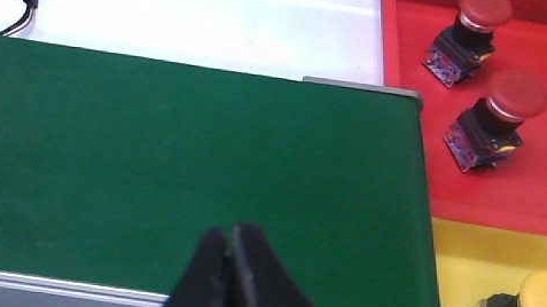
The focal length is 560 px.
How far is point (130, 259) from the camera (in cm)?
28.6
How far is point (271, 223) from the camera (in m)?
0.304
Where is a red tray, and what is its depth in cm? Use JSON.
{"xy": [544, 191], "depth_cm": 41.0}
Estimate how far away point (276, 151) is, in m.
0.331
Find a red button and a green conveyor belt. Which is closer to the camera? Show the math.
Red button: pixel (482, 4), depth ≈ 40.9 cm
Green conveyor belt: pixel (21, 157), depth ≈ 31.2 cm
Comparison: 31.2 < 40.9
Closer to the camera: green conveyor belt
